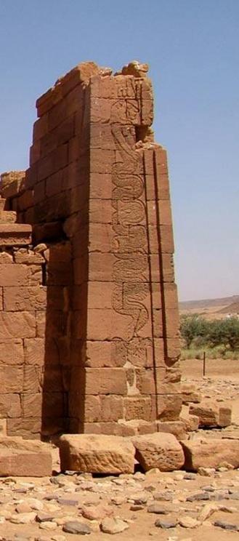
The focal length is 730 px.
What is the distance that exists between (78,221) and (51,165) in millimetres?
1791

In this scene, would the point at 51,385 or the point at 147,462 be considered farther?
the point at 51,385

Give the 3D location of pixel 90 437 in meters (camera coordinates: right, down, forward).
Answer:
(-0.34, 1.94, 8.53)

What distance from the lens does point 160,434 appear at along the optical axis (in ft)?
29.6

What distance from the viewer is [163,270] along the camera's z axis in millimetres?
10688

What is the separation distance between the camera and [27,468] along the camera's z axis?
805cm

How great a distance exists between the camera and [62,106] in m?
12.2

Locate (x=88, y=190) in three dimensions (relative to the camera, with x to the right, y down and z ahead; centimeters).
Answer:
(-44, -116, 1066)

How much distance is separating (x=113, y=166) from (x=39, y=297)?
88.2 inches

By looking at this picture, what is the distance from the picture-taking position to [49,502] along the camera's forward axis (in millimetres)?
6875

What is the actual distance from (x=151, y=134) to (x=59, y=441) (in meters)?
4.98

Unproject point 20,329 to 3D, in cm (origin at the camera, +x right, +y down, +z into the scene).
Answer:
(-146, 87, 1082)

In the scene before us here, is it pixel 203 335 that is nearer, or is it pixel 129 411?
pixel 129 411

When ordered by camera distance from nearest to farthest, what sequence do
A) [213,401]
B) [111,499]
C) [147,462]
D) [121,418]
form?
[111,499]
[147,462]
[121,418]
[213,401]

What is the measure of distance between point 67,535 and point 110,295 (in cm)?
490

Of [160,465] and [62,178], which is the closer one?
[160,465]

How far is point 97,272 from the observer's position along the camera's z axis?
10477mm

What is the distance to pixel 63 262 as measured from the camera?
1120 centimetres

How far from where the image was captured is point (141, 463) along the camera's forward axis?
855cm

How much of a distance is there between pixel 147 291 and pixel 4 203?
4797 millimetres

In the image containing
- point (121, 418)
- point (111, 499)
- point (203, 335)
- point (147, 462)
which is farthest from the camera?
point (203, 335)

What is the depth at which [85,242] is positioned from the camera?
10.7 meters

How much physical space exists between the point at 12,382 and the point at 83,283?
177 cm
